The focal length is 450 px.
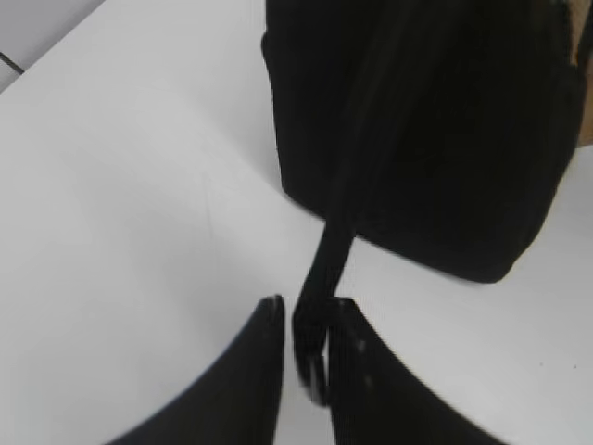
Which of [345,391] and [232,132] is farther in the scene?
[232,132]

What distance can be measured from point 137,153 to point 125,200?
40mm

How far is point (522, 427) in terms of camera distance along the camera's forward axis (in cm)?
25.7

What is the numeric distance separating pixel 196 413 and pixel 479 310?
251 mm

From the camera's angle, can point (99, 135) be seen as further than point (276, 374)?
Yes

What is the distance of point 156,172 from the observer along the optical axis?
34.8 cm

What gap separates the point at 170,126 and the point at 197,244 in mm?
102

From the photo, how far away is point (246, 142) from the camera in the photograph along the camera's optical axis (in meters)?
0.345

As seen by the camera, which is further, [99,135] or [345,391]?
[99,135]

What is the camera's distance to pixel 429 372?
0.274 m

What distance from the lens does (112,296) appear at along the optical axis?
31.8cm

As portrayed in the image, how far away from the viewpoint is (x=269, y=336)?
0.095m

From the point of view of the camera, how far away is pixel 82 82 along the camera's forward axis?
386mm

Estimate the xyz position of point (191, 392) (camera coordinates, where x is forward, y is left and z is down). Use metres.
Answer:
(0.076, 0.018, 0.030)

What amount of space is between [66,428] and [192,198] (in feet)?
0.554

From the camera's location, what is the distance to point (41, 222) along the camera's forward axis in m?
0.350

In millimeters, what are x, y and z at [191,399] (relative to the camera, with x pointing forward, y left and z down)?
(74, 17, 30)
